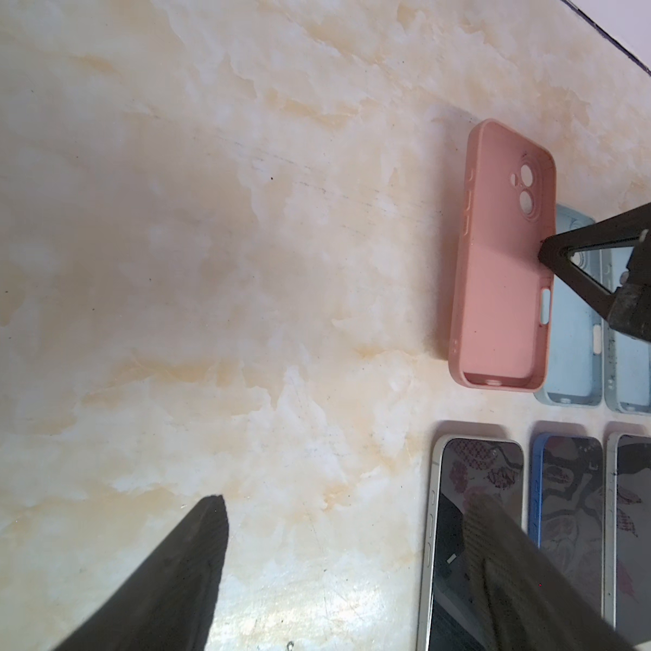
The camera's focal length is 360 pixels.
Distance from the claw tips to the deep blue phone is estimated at 24.5 centimetres.
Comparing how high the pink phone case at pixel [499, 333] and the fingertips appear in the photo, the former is higher.
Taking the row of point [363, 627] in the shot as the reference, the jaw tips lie above it.
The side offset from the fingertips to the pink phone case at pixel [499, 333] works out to 9.7 centimetres right.
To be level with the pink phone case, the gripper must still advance 13.4 centimetres.
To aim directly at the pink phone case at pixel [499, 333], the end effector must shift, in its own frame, down.
